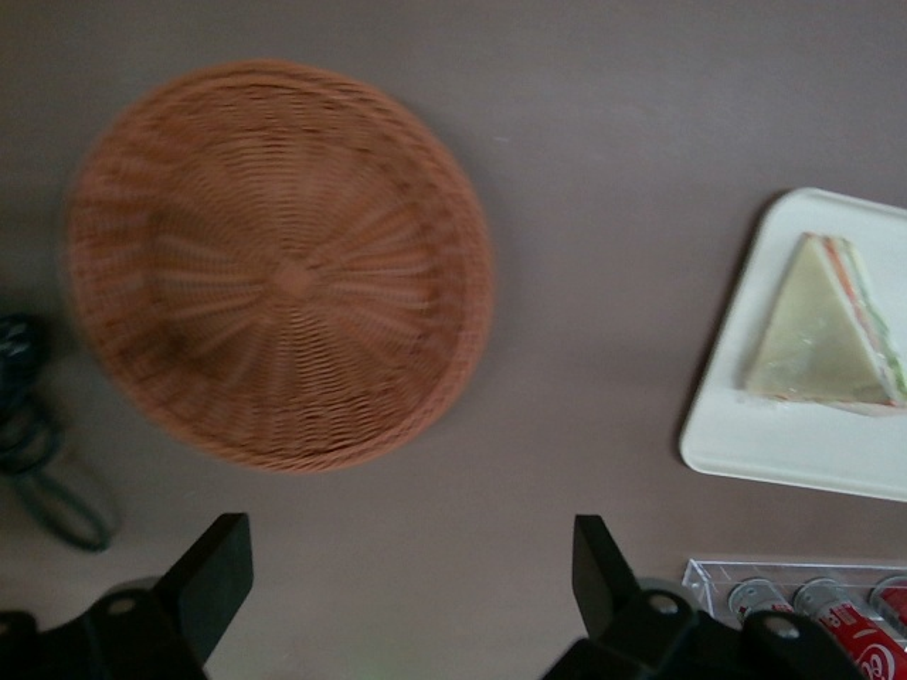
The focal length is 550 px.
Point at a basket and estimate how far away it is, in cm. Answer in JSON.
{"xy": [285, 262], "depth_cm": 41.7}
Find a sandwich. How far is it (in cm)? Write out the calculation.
Pixel: (829, 325)
Edge pixels: (823, 404), (849, 243)
Size in pixels = sqrt((849 - 823)**2 + (404 - 243)**2) = 163 px
Physical size ~ 13.8 cm
Depth = focal length * physical size / size in pixels = 550 * 13.8 / 163 = 46.6 cm
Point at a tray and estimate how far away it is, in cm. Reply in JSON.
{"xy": [794, 452], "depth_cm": 52.5}
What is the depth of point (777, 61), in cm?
40.8
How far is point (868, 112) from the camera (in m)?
0.43
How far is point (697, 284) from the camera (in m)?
0.46
